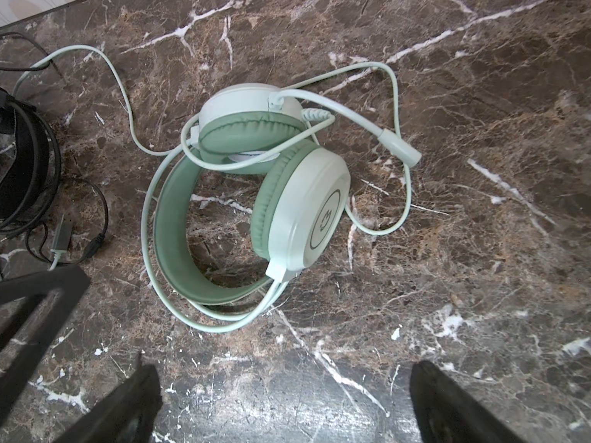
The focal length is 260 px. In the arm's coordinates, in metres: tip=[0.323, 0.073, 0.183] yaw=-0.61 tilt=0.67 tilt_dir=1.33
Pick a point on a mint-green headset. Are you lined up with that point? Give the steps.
Mint-green headset: pixel (302, 208)
Going straight down, the gripper lands at: (330, 309)
Offset right in the image ≈ -0.009 m
Offset up in the image ≈ 0.076 m
Image right, in the arm's axes = (cos(yaw), sin(yaw)) = (cos(-0.61), sin(-0.61)) = (0.820, -0.573)
Image up, in the arm's axes = (-sin(yaw), cos(yaw)) = (0.573, 0.820)
Move = offset right × image right + offset up × image up = -0.009 × (0.820, -0.573) + 0.076 × (0.573, 0.820) = (0.036, 0.067) m
Goal = tip + move = (0.323, 0.073) + (0.036, 0.067) = (0.359, 0.140) m
Length of the move = √(0.036² + 0.067²) = 0.076 m
Lined up (within 0.02 m)? 0.076 ≥ 0.02, so no
